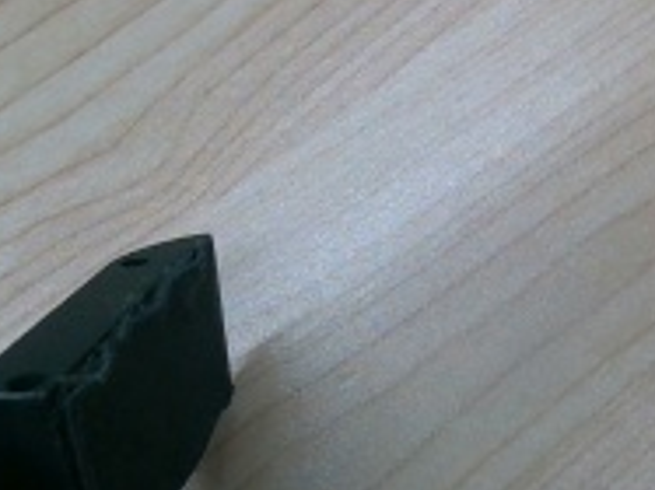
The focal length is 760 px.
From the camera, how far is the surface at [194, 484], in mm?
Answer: 106 mm.
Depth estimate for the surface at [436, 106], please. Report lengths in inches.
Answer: 4.8 in.
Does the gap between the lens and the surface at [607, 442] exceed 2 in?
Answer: Yes.
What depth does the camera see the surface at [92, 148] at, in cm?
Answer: 12.9 cm.
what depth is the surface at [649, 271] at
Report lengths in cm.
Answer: 10.4 cm.
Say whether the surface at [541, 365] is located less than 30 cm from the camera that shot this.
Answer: Yes.
